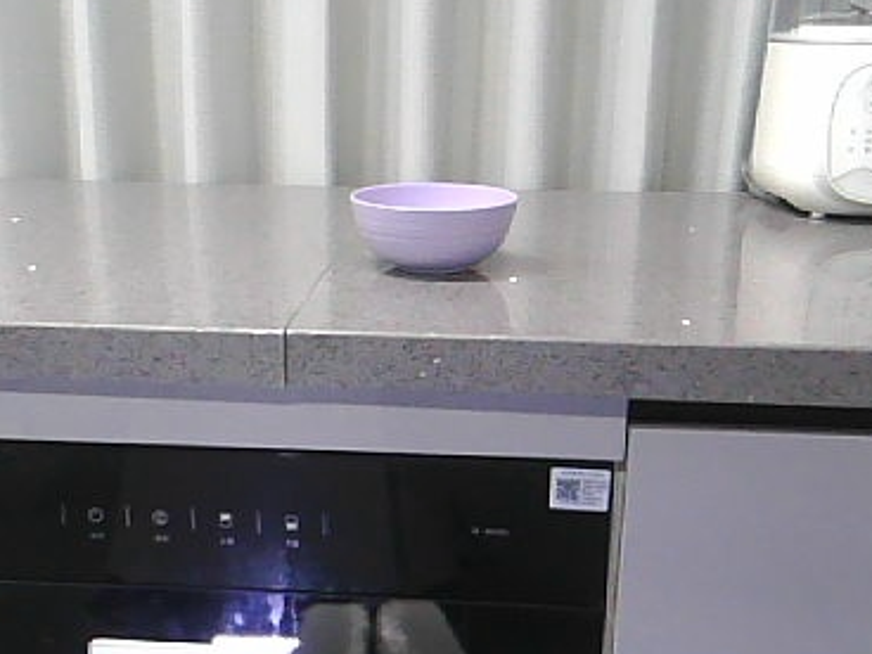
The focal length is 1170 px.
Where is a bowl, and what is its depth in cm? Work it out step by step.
Location: (427, 226)
Edges: (356, 227), (508, 227)
Span in the image = 508 - 356 = 152 px
Physical span: about 11.7 cm
Distance from the camera = focal length * physical span / span in the image = 1170 * 11.7 / 152 = 90.1 cm
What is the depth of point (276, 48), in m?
1.360
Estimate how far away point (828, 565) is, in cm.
78.4
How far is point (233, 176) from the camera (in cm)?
141.2
